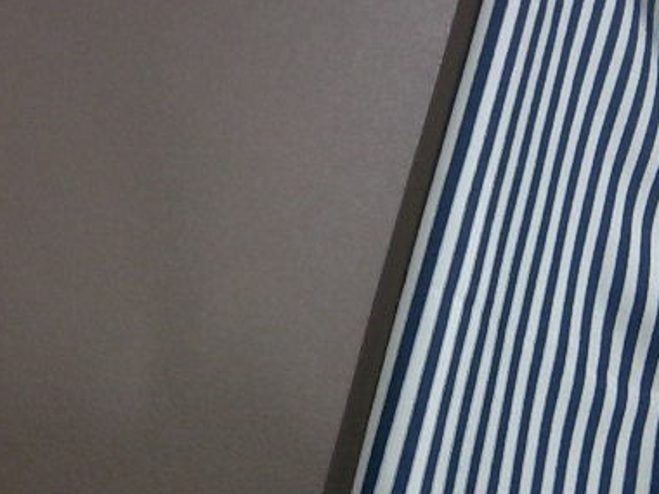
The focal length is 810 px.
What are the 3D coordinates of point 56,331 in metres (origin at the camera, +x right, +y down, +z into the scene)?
(-0.053, 0.016, 0.154)

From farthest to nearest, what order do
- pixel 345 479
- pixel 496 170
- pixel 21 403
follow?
pixel 496 170 > pixel 345 479 > pixel 21 403

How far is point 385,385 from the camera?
17.8 cm

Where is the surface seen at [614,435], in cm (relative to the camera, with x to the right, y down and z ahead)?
(6.8, 4.5, 19.3)

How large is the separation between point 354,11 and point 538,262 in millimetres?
75

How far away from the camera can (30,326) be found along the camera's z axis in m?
0.152

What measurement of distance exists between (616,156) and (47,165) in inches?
5.62

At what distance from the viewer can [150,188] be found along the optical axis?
166mm

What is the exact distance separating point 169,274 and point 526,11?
0.116 meters

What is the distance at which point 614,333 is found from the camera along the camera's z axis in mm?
201

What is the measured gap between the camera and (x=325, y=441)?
0.171 meters

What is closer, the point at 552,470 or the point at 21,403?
the point at 21,403

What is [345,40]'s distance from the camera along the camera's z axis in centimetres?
19.1

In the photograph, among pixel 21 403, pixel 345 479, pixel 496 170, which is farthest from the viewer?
pixel 496 170

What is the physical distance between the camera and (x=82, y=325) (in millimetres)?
156

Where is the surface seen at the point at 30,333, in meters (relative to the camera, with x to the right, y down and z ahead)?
(-0.057, 0.017, 0.152)

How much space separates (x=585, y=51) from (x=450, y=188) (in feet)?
0.193

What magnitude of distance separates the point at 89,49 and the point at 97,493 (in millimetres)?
89

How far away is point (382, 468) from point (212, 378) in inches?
1.66

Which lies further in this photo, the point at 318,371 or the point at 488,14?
the point at 488,14

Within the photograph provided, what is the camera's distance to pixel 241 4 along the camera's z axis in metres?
0.182

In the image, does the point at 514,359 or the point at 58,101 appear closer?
the point at 58,101

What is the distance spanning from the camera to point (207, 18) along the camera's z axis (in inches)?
7.03
